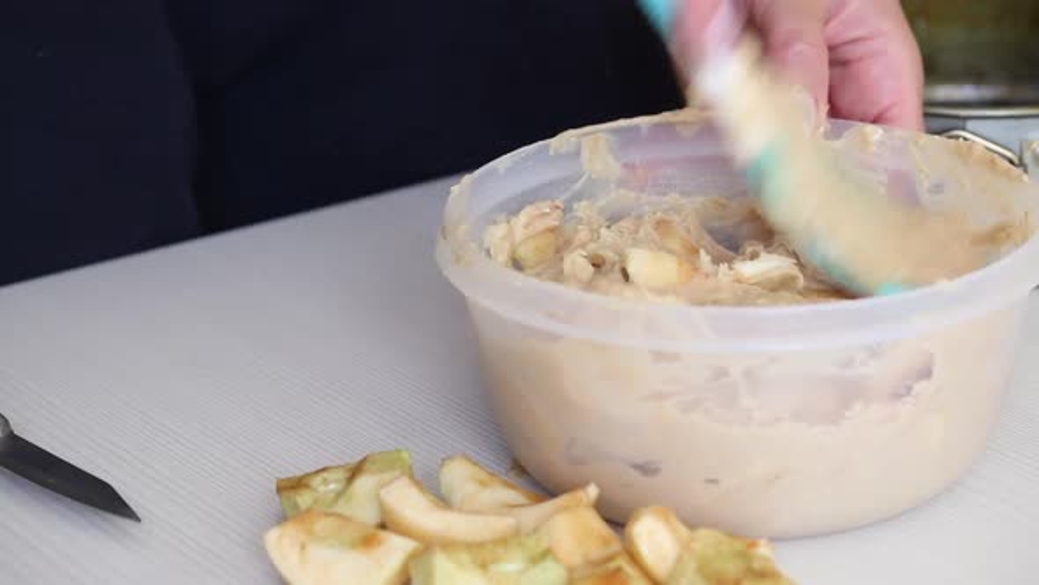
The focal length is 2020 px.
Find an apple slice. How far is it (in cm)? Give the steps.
Pixel: (437, 517)
Edges: (379, 501), (516, 533)
Span in the image = √((516 − 379)² + (533 − 501)²) = 141 px
Physical span ≈ 5.3 cm
Distance = focal length × physical span ÷ span in the image = 2020 × 5.3 ÷ 141 = 75.9 cm
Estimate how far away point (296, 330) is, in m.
0.999
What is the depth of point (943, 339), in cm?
77.4
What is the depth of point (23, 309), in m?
1.040
